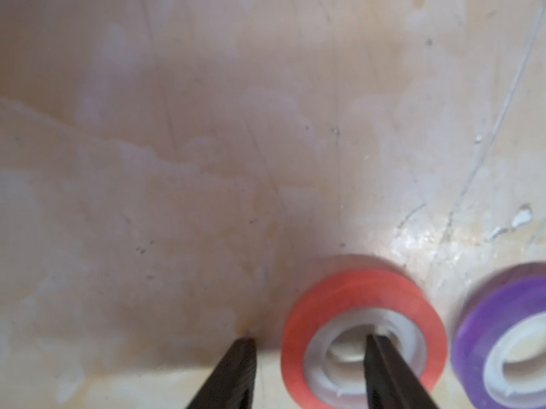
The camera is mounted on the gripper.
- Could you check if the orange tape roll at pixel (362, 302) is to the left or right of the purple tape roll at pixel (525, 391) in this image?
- Left
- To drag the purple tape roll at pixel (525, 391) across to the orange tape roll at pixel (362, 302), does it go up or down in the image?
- Up
